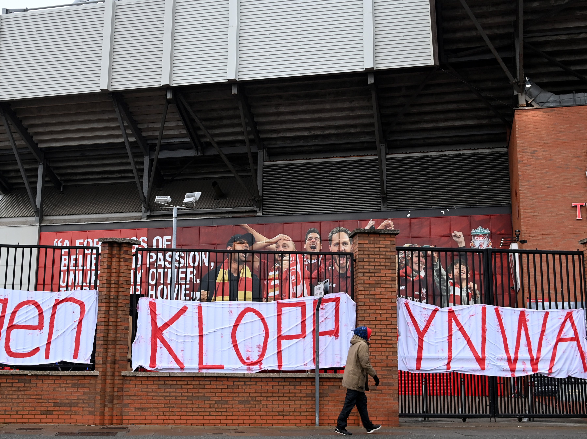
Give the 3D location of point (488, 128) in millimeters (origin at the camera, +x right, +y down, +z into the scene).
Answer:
(7276, -3406, 25872)

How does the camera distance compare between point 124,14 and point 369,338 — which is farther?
point 124,14

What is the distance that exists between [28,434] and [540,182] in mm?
17158

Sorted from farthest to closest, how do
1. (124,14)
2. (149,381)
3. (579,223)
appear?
(124,14) > (579,223) > (149,381)

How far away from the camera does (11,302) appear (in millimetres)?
11986

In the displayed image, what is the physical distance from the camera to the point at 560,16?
21.8m

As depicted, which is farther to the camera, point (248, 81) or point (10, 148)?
point (10, 148)

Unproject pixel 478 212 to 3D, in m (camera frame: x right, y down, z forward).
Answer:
(6.75, -0.26, 25.27)

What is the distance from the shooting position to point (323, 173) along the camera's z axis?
27.3 metres

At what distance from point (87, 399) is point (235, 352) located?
8.77 feet

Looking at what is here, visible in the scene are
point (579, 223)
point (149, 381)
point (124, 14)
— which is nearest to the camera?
point (149, 381)

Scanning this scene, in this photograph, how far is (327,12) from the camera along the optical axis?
23.7 meters

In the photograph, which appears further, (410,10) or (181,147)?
(181,147)

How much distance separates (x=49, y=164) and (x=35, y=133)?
1895 millimetres

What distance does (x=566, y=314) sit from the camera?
13.2 m

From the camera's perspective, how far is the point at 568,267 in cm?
1433

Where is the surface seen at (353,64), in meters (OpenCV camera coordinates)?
(2.02, -5.24, 23.19)

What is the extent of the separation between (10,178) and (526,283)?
23617 mm

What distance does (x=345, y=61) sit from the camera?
23268 mm

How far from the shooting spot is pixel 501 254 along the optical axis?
13392 mm

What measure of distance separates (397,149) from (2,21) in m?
16.2

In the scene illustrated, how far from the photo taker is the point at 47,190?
30.2 metres

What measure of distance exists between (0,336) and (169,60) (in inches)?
579
